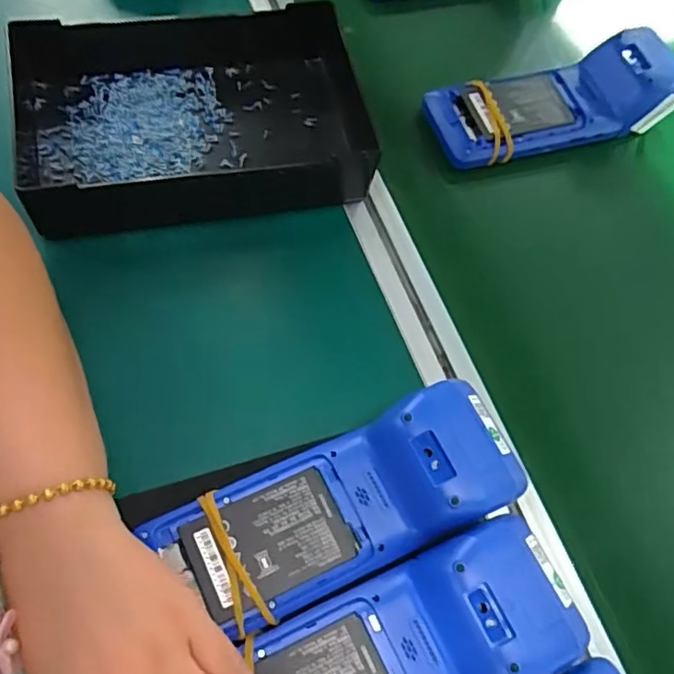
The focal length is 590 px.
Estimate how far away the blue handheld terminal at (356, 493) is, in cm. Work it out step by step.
Endpoints: (185, 578), (498, 428)
Physical size ~ 20.0 cm
Size in the image = sqrt((498 - 185)**2 + (578 - 428)**2) = 347 px
Distance = focal length * physical size / size in the image = 590 * 20.0 / 347 = 34.0 cm
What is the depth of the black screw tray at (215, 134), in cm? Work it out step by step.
Endpoints: (13, 134), (368, 110)
Physical size ~ 27.4 cm
Size in the image = sqrt((368 - 13)**2 + (134 - 110)**2) = 356 px
Distance = focal length * physical size / size in the image = 590 * 27.4 / 356 = 45.4 cm
